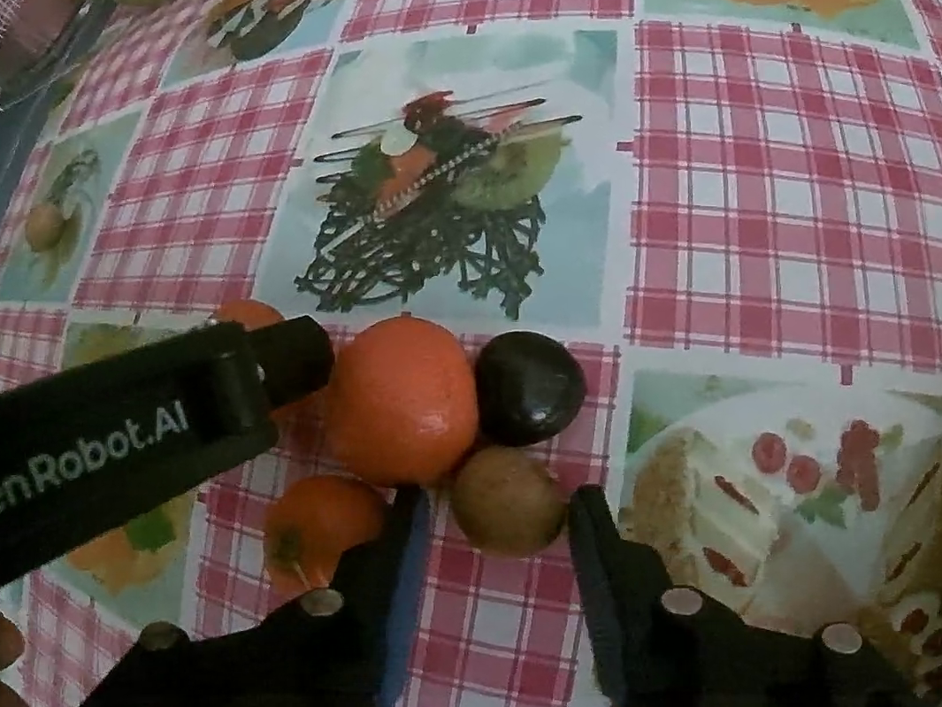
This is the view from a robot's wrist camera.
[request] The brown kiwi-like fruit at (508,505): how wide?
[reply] 23 millimetres
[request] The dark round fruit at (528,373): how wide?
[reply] 25 millimetres
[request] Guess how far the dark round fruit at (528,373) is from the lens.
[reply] 122 millimetres
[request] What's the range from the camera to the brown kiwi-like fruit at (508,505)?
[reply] 114 millimetres
